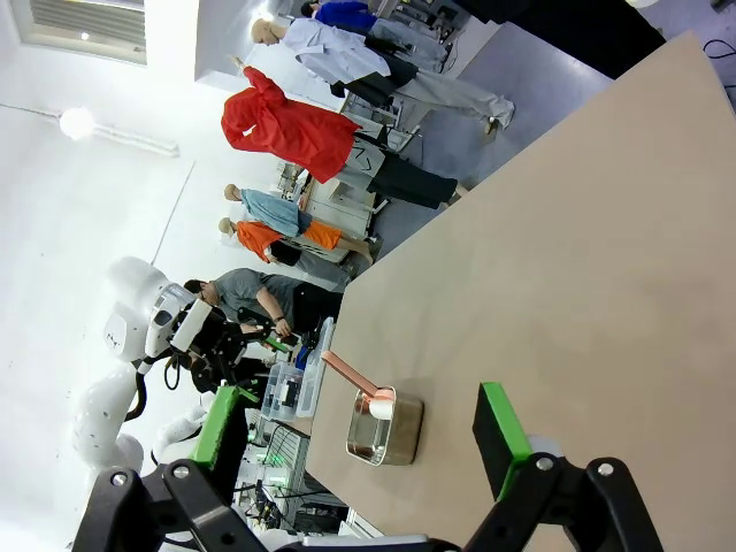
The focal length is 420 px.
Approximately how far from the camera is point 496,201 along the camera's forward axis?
2.028 feet

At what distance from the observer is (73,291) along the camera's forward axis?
3074mm

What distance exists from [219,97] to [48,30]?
205.8 cm

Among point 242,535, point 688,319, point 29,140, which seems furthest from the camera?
point 29,140

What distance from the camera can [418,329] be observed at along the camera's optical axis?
2.453ft

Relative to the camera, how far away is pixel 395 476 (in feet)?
2.106

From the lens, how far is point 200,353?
0.593 m

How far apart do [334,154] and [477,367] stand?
1869 millimetres

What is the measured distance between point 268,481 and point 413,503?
1.797 meters

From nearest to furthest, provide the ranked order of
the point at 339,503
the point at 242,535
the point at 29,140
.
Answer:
the point at 242,535
the point at 339,503
the point at 29,140

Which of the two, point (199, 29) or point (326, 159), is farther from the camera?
point (199, 29)

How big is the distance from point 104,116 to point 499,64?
3.564 meters

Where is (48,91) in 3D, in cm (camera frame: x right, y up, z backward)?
(-316.1, 190.0, -292.9)

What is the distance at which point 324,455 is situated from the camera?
3.316 feet

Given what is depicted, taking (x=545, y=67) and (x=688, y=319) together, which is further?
(x=545, y=67)

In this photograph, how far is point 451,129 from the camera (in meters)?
3.119

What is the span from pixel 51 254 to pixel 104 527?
410.5cm

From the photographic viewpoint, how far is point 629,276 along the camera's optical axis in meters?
0.340

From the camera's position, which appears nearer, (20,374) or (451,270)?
(451,270)

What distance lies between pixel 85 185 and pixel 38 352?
1.601 meters

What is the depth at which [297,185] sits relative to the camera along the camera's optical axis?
379.2 cm

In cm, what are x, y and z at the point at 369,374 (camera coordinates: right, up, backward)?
(0.1, -19.7, -90.1)

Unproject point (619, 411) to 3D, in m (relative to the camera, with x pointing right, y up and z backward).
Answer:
(0.216, -0.110, -0.306)
